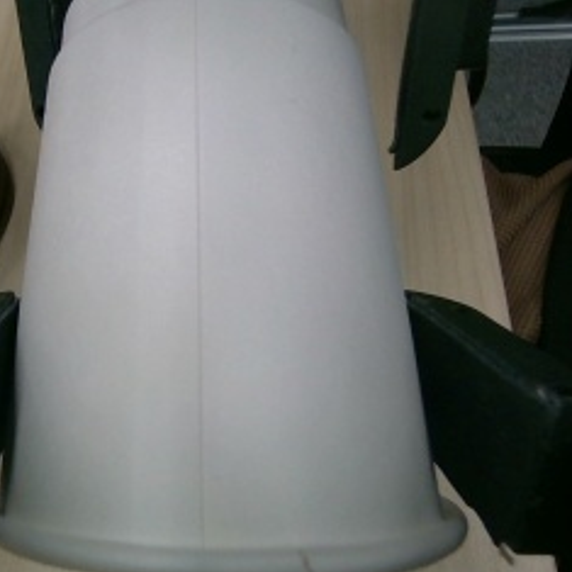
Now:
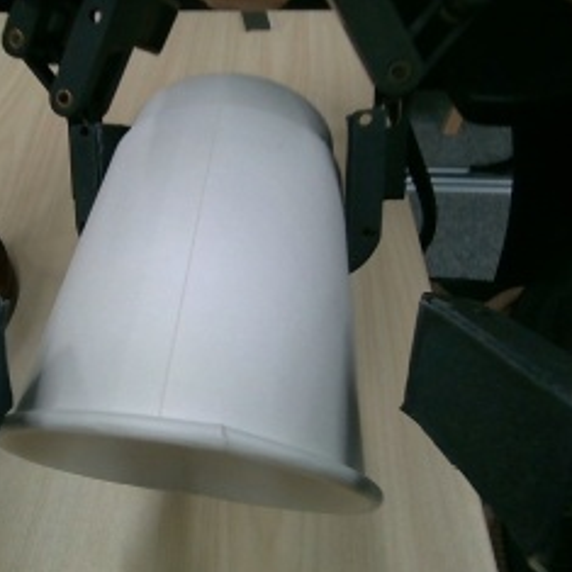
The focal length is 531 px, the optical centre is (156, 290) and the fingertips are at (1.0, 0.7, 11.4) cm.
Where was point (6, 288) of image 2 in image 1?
[0, 190]
